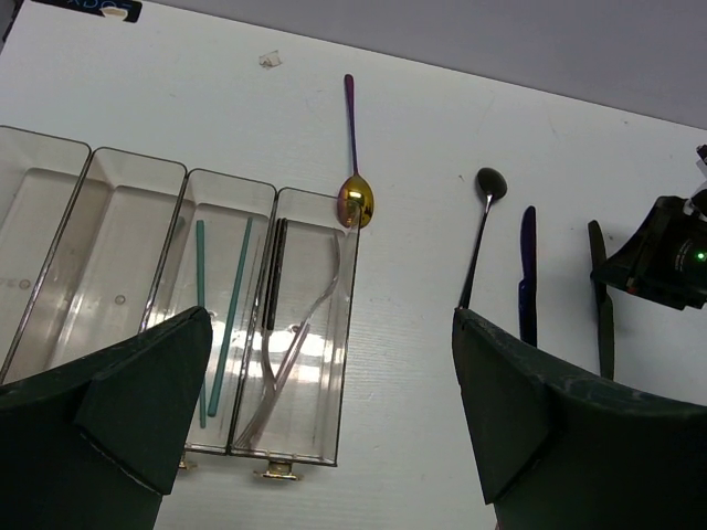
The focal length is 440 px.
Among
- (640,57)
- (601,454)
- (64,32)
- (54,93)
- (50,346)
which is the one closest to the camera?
(601,454)

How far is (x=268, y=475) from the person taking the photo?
330mm

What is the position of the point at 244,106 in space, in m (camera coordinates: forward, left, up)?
(0.484, 0.112, 0.182)

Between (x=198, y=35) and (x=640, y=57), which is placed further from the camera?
(x=640, y=57)

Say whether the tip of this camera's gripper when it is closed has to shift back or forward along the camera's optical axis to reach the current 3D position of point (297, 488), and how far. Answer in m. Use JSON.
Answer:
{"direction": "forward", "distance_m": 0.212}

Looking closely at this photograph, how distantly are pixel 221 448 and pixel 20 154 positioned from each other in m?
0.315

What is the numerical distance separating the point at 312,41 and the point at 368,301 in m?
0.342

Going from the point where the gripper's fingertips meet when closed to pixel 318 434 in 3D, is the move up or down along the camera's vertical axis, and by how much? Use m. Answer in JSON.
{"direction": "down", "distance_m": 0.128}

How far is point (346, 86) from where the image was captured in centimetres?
52.6

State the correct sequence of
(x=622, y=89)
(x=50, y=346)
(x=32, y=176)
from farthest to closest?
1. (x=622, y=89)
2. (x=32, y=176)
3. (x=50, y=346)

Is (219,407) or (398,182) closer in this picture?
(219,407)

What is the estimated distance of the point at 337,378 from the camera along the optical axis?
0.401m

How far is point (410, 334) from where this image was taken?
432 mm

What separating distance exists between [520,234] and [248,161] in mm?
320

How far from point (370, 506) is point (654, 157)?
599mm

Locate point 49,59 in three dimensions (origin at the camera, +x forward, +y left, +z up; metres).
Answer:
(0.451, 0.311, 0.221)

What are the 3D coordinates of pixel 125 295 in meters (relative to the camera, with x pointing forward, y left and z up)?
(0.384, 0.196, -0.023)

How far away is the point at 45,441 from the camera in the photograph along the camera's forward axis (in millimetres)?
70

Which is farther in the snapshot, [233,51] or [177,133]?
[233,51]

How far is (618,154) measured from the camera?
1.944 feet

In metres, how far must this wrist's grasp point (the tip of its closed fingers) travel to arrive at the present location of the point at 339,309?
0.276

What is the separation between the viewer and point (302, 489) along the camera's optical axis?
1.186 feet

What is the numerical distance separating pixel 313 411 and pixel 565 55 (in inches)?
21.00

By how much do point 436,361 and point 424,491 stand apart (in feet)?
0.386

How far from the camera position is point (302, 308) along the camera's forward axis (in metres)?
0.416

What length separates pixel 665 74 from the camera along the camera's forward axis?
22.51 inches

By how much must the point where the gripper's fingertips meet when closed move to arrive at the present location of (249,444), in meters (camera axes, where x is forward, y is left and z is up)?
(0.214, 0.075, -0.131)
